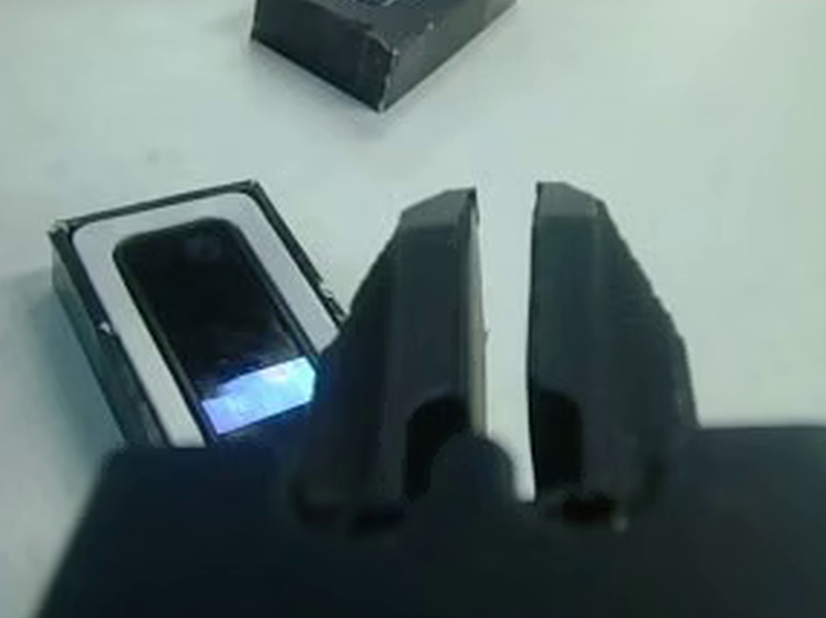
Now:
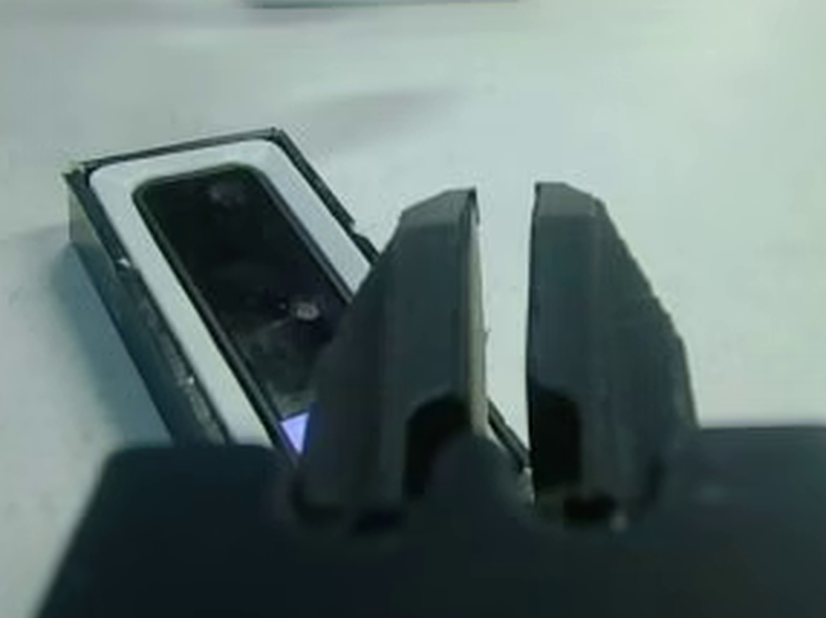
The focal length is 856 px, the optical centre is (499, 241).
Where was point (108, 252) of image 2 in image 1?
[89, 315]
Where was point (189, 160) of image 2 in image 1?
[167, 215]
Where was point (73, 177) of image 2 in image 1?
[57, 236]
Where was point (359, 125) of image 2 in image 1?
[333, 158]
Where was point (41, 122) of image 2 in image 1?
[23, 157]
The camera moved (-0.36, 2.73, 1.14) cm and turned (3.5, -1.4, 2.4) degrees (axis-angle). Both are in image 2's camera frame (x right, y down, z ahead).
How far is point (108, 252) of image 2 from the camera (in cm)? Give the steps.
In image 1: (89, 315)
Lens distortion: small
Without the rotation = (89, 315) rotated by (-3.5, 1.4, -2.4) degrees = (116, 384)
Disparity in y = 384 − 252 = 132 px
Pixels from centre = 384 − 241 = 143 px
Depth = (focal length × move down − pixels from centre × move ahead) / disparity = (856 × 2.73 − 143 × 1.14) / 132 = (2336.88 − 163.02) / 132 = 2173.86 / 132 = 16.5 cm
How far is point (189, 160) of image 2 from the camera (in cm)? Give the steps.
In image 1: (167, 215)
Lens distortion: small
Without the rotation = (167, 215) rotated by (-3.5, 1.4, -2.4) degrees = (191, 281)
Disparity in y = 281 − 160 = 121 px
Pixels from centre = 281 − 241 = 40 px
Depth = (focal length × move down − pixels from centre × move ahead) / disparity = (856 × 2.73 − 40 × 1.14) / 121 = (2336.88 − 45.6) / 121 = 2291.28 / 121 = 18.9 cm
